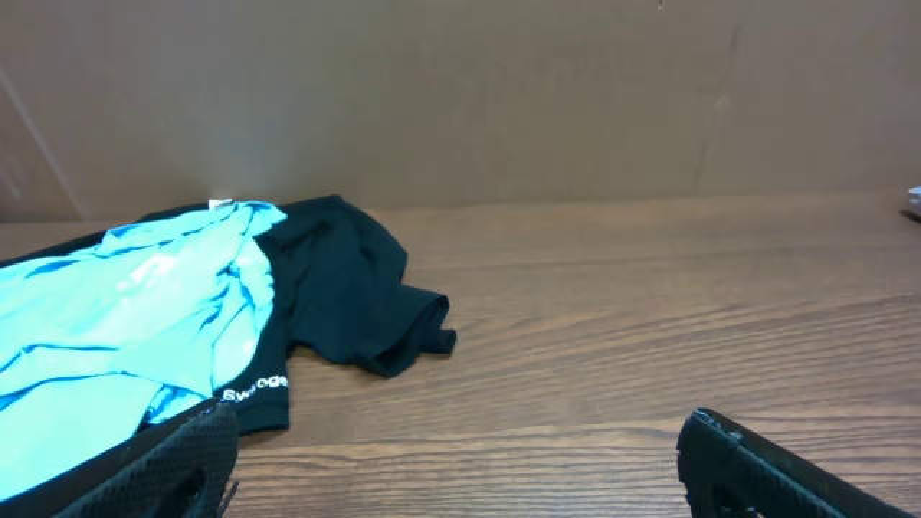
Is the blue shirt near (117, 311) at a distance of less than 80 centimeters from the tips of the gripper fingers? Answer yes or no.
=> yes
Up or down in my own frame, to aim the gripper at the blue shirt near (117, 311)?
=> down
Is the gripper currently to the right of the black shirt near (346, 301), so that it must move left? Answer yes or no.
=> yes
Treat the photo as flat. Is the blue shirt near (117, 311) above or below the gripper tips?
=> above
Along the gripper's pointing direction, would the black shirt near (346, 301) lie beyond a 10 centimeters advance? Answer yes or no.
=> yes
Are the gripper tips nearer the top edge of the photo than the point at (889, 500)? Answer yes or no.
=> yes
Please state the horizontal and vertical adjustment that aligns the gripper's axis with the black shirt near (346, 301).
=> 9.8 centimeters to the left and 13.3 centimeters down
